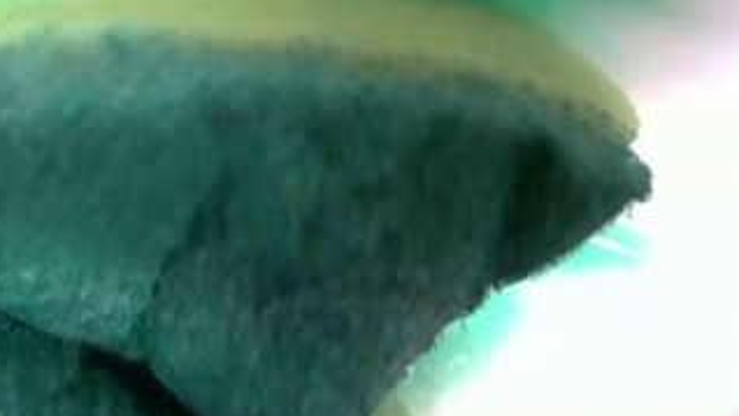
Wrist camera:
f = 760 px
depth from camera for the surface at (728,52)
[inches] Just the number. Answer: 4.4
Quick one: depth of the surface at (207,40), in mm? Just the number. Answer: 70
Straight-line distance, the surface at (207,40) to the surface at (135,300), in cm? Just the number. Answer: 2.6
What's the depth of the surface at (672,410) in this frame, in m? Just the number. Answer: 0.162
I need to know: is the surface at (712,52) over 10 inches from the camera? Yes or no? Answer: No
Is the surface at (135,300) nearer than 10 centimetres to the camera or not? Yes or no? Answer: Yes
